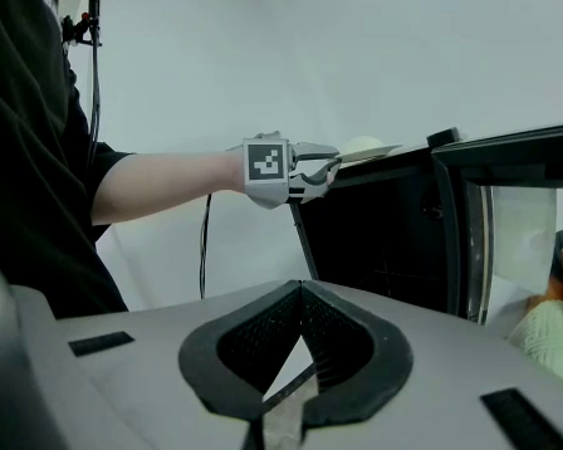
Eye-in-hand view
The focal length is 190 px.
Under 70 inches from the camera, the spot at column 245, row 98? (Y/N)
Y.
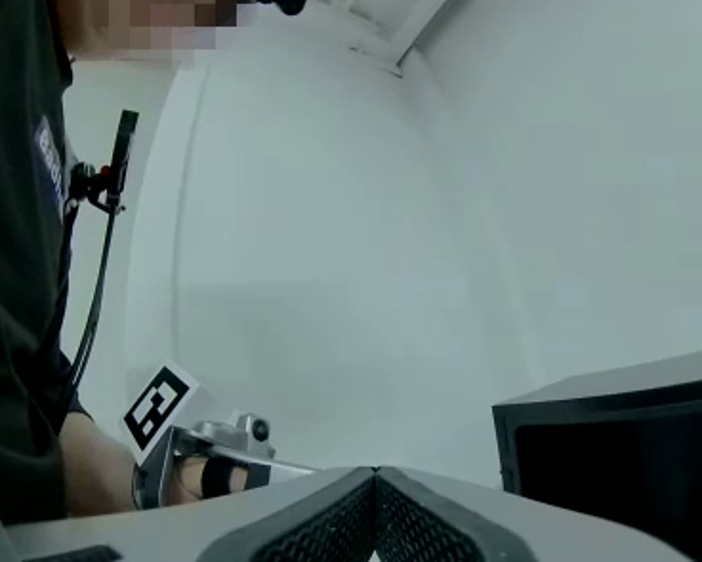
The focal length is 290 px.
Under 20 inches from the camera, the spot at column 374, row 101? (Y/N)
N.
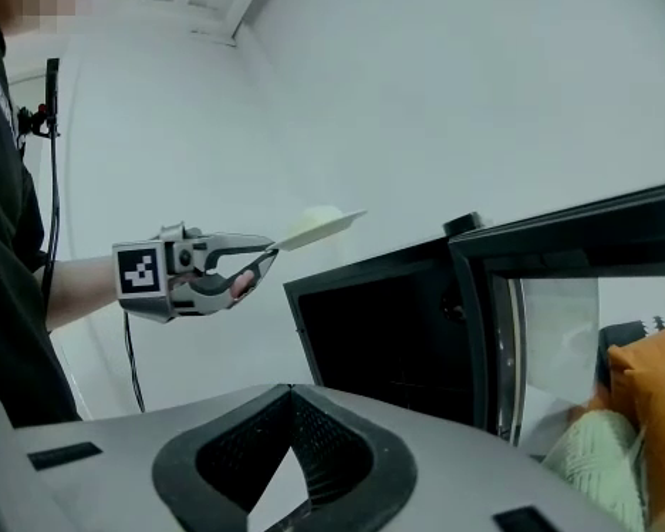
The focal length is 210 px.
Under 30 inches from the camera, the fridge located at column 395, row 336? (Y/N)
Y.
